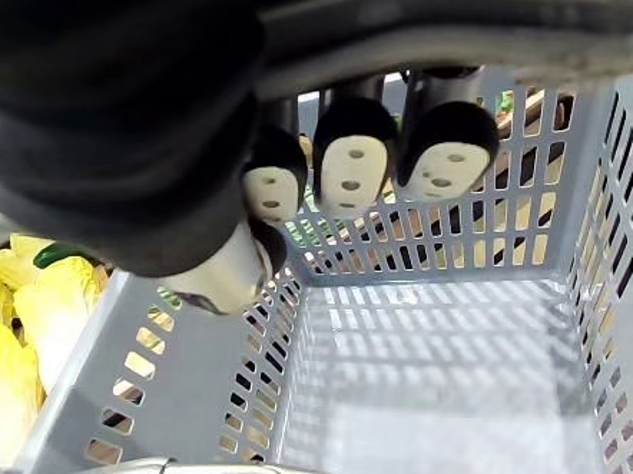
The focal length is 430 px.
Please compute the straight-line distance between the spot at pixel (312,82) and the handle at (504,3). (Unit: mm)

Approx. 28 millimetres

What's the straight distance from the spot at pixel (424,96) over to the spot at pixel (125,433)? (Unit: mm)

Approx. 211 millimetres

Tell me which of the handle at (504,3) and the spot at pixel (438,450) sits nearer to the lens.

The handle at (504,3)

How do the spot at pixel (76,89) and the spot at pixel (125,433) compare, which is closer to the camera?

The spot at pixel (76,89)

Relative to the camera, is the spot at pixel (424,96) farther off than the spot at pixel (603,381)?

No

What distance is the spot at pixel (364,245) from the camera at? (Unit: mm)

Approx. 376 millimetres

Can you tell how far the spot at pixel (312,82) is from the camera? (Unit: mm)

Approx. 70 millimetres

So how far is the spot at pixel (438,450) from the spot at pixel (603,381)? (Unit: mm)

Approx. 108 millimetres

